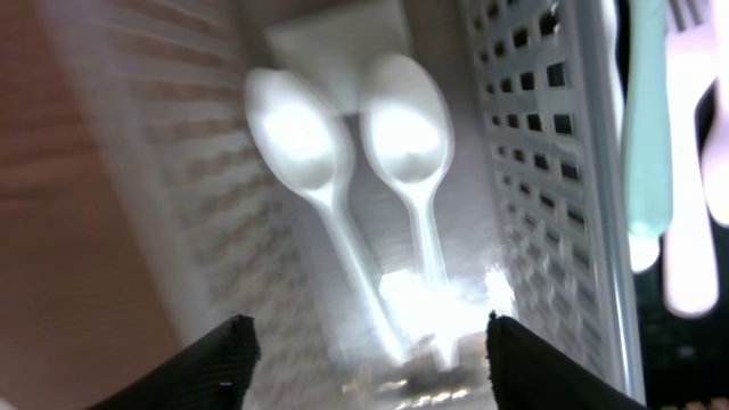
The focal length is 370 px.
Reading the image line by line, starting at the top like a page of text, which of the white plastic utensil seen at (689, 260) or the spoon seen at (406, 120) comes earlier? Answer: the spoon
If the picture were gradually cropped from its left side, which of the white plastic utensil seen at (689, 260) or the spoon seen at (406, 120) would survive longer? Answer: the white plastic utensil
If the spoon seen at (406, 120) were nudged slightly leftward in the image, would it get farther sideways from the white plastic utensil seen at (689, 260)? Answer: yes
